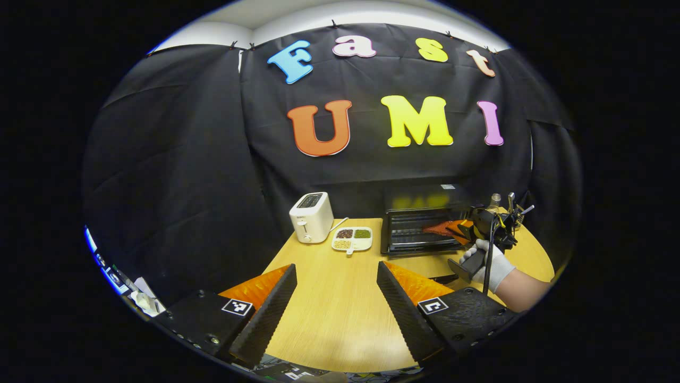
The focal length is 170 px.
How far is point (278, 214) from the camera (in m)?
0.896
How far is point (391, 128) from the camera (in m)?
0.691
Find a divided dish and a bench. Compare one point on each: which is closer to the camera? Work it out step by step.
Divided dish: pixel (351, 239), depth ≈ 61.5 cm
Bench: pixel (329, 298), depth ≈ 38.3 cm
Depths: 38.3 < 61.5
Closer to the camera: bench
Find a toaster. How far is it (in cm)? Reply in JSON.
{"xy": [311, 216], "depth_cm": 58.2}
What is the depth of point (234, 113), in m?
0.599
